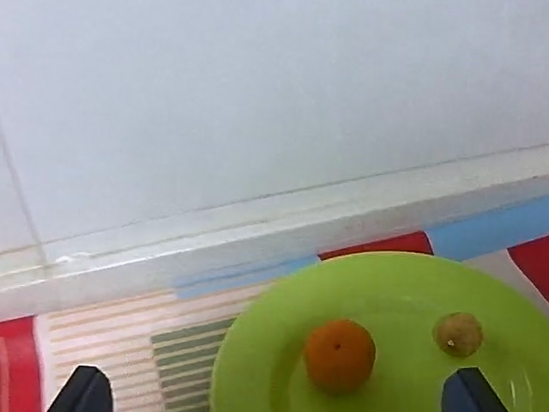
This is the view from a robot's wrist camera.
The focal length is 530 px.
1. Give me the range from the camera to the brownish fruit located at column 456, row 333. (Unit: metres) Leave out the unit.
0.304
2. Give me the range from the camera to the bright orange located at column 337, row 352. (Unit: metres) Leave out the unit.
0.284
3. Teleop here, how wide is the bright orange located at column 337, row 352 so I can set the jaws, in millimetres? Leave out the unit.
40
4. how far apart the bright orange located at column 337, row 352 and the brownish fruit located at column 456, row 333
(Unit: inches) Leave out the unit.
3.1
